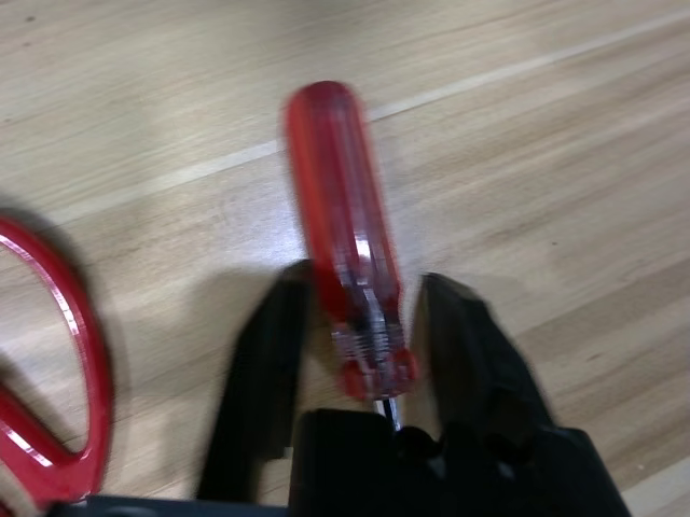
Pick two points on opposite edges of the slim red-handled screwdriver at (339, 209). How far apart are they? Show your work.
Real size ≈ 8.2 cm
Opposite edges: (311, 84), (384, 400)
Apparent size = √((384 − 311)² + (400 − 84)²) = 324 px
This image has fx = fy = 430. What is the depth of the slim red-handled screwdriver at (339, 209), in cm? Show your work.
Depth = focal length × real size ÷ apparent size = 430 × 8.2 ÷ 324 = 10.9 cm
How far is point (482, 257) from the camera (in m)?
0.125
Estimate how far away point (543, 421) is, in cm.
7.0
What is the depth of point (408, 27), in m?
0.133
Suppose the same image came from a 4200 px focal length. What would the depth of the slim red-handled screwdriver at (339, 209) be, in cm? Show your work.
Depth = focal length × real size ÷ apparent size = 4200 × 8.2 ÷ 324 = 106.3 cm
